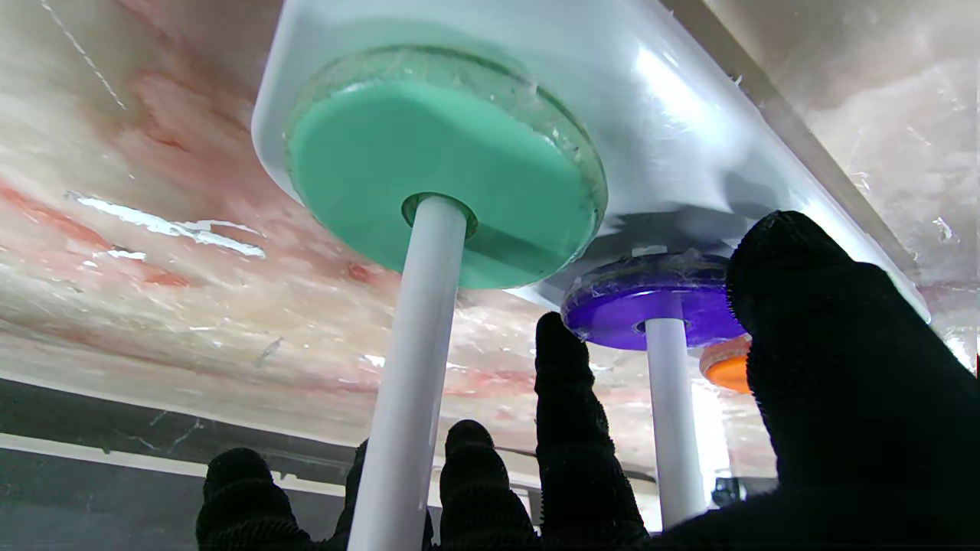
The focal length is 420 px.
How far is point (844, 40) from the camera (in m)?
0.07
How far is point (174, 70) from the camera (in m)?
0.09
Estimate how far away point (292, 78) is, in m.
0.08
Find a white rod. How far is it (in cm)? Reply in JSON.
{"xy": [389, 511], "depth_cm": 7.2}
